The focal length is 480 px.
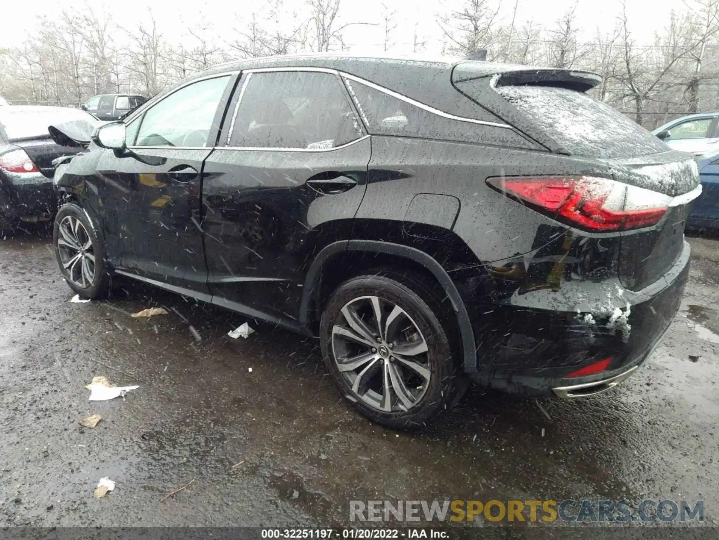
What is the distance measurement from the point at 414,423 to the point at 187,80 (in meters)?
2.70

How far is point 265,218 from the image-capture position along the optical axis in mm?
2649

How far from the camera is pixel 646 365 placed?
10.5 ft

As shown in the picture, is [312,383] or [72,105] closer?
[312,383]

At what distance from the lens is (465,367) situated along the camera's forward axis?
2.16 m

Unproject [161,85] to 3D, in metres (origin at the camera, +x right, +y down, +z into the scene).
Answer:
(-10.97, -10.19, 26.67)

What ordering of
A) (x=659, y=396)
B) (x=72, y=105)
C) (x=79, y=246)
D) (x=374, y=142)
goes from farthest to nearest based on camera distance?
(x=72, y=105) > (x=79, y=246) > (x=659, y=396) > (x=374, y=142)

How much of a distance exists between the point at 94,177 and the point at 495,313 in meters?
3.28

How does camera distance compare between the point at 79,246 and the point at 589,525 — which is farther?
the point at 79,246

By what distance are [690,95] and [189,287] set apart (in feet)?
79.5

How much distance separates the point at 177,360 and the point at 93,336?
0.80 metres

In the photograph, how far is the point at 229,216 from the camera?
2.82 m

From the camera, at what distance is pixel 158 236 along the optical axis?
3.33 m

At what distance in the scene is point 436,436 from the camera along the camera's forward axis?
2.47 m

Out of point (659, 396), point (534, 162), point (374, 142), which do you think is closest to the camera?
point (534, 162)

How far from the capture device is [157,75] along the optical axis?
1029 inches

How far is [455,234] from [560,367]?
0.69 m

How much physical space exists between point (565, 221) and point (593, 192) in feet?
0.48

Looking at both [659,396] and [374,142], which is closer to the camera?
[374,142]

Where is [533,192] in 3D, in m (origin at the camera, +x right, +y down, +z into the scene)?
(0.68, -0.30, 1.89)

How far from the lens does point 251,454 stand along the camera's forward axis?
91.8 inches

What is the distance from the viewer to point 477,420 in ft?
8.57

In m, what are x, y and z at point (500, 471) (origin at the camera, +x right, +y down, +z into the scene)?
(0.66, 0.94, 2.25)
